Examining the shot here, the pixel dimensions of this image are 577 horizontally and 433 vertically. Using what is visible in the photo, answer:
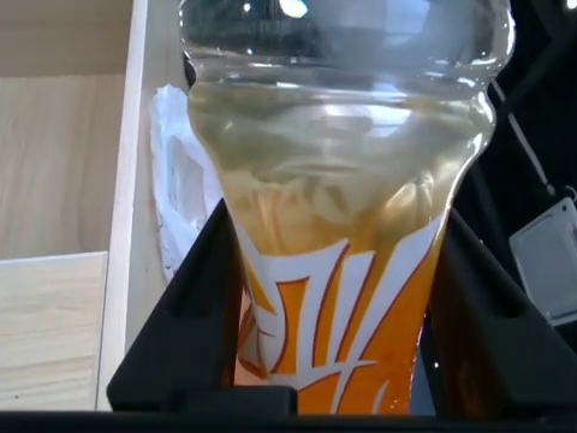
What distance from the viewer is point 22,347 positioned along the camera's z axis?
1.059 feet

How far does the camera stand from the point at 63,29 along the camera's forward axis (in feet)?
3.294

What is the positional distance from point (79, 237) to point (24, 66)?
50.8 centimetres

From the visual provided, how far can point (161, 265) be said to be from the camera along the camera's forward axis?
47.9cm

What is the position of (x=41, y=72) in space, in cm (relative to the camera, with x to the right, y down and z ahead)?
(-66.9, -39.1, 109.8)

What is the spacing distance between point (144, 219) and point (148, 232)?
1.9 cm

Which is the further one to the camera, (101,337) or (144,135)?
(144,135)

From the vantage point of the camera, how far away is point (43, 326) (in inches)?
13.01

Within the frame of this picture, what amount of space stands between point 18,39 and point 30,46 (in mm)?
27

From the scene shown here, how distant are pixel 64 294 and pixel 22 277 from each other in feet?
0.140

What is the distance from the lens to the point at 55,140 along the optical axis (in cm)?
110.3

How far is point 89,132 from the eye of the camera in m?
1.117

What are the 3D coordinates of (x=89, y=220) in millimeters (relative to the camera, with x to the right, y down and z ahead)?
(-483, 10, 982)

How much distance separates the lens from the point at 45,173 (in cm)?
104.8

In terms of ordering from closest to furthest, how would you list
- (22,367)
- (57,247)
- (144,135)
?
(22,367) < (144,135) < (57,247)

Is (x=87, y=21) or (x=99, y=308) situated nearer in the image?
(x=99, y=308)

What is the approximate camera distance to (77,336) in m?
0.325

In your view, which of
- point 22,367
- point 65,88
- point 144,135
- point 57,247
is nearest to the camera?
point 22,367

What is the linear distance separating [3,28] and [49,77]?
0.518 ft

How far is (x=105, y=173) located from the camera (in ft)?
3.381

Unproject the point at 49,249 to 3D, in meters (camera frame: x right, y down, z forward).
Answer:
(-0.551, 0.077, 0.937)

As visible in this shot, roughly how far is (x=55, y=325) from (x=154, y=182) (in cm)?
17.7

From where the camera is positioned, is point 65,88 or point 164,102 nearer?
point 164,102
